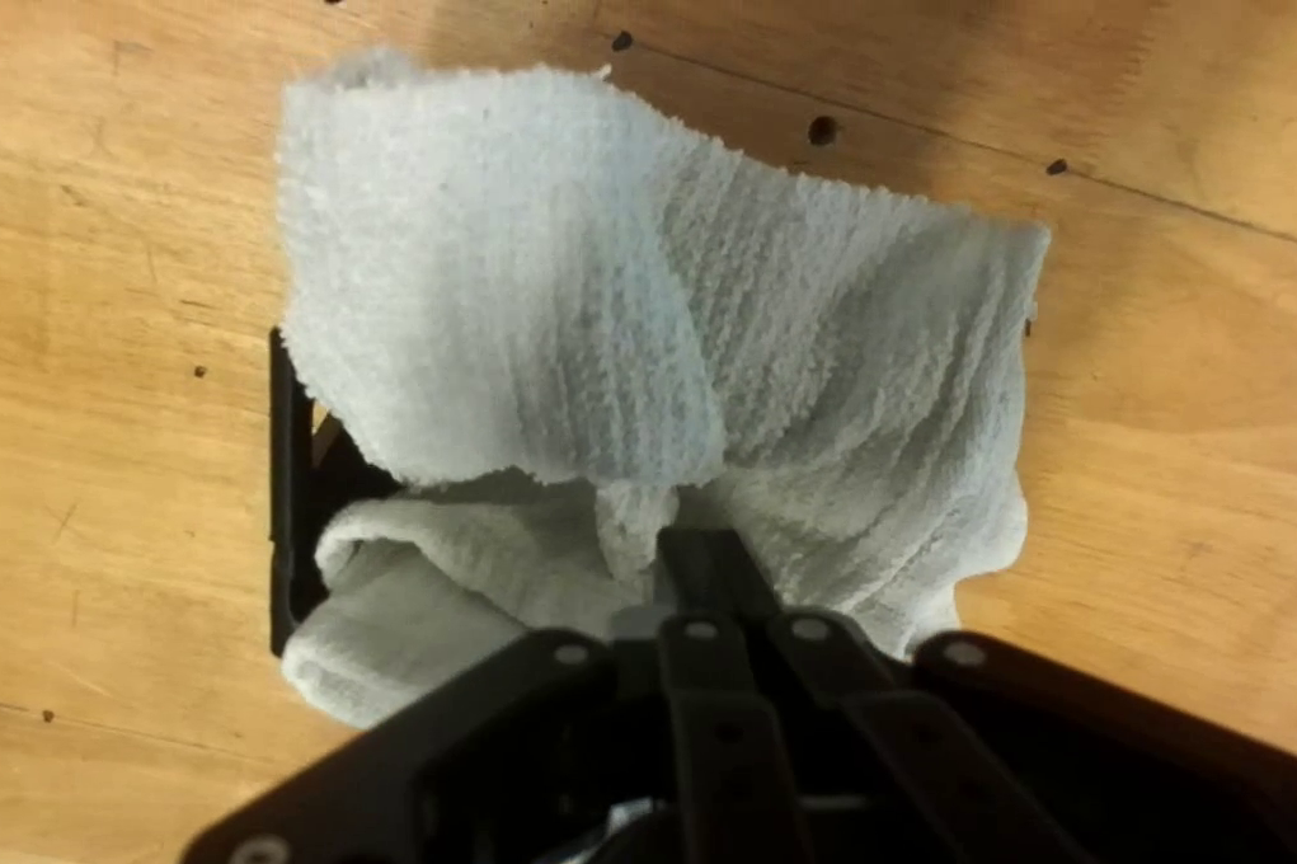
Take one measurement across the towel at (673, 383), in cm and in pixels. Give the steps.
Actual span: about 13.5 cm
Edges: (306, 388), (1022, 380)
Span in the image = sqrt((1022 - 306)^2 + (388 - 380)^2) = 716 px
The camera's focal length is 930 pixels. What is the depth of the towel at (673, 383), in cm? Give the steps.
Depth = focal length * actual span / span in the image = 930 * 13.5 / 716 = 17.5 cm
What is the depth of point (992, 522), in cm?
18.9
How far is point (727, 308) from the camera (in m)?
0.17
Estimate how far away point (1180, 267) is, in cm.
31.3
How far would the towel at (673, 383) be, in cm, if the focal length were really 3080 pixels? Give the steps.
Depth = focal length * actual span / span in the image = 3080 * 13.5 / 716 = 58.1 cm
